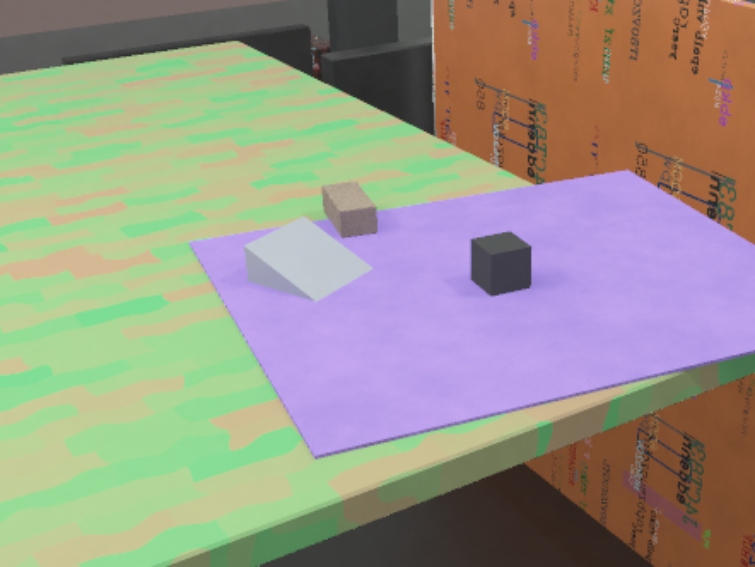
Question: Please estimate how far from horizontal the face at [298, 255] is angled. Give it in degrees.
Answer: 24°

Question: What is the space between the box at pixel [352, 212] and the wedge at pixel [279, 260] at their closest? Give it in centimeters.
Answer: 4 cm

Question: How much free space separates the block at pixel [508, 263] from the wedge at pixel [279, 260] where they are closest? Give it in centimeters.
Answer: 8 cm

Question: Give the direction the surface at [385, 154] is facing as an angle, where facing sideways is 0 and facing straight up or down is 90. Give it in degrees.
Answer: 90°

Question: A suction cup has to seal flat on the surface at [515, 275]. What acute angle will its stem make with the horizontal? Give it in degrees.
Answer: 0°

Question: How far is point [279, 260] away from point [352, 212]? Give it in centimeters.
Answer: 11 cm

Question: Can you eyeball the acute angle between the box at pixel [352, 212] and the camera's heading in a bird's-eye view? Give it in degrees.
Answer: 14°

